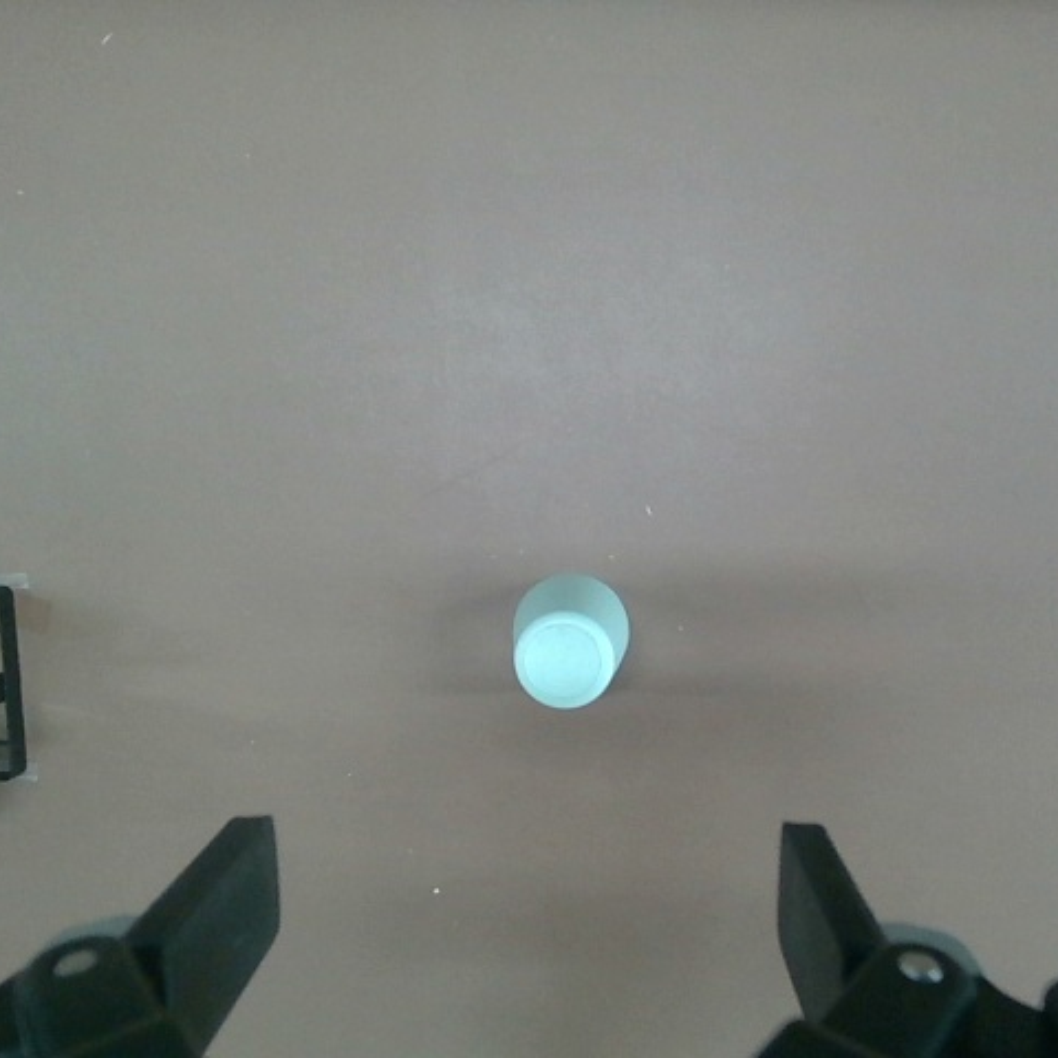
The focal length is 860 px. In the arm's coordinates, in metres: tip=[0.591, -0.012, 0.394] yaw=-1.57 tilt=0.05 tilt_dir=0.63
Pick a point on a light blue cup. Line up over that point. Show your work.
Light blue cup: pixel (571, 618)
Going straight down, the gripper lands at: (590, 582)
Error right in the image ≈ -0.009 m
Error up in the image ≈ -0.011 m
Image right, in the arm's axes = (cos(yaw), sin(yaw)) = (cos(-1.57), sin(-1.57)) = (0.001, -1.000)
Image up, in the arm's axes = (-sin(yaw), cos(yaw)) = (1.000, 0.001)
Move = error right · image right + error up · image up = -0.009 · (0.001, -1.000) + (-0.011) · (1.000, 0.001) = (-0.011, 0.009) m
Goal = tip + move = (0.591, -0.012) + (-0.011, 0.009) = (0.580, -0.003) m
Length of the move = √((-0.011)² + 0.009²) = 0.014 m
Already lined up (within 0.02 m)? 0.014 < 0.02, so yes
